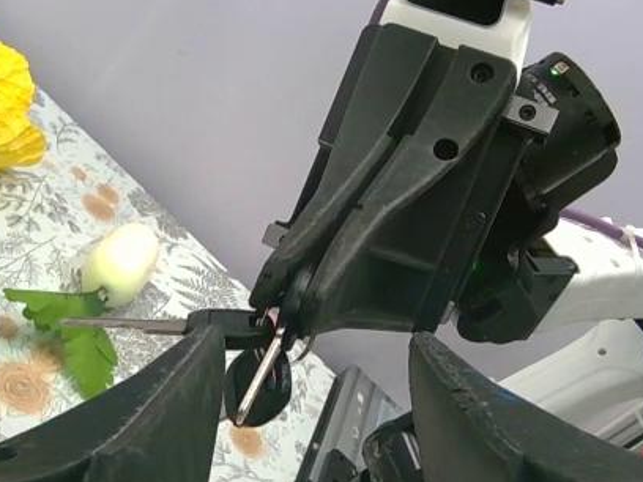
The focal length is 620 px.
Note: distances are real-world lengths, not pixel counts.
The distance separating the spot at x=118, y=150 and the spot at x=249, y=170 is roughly 18.2 cm.
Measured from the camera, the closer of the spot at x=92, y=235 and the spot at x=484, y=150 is the spot at x=484, y=150.
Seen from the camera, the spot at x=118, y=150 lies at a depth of 82.7 cm.
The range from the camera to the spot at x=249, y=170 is 80.1 cm.
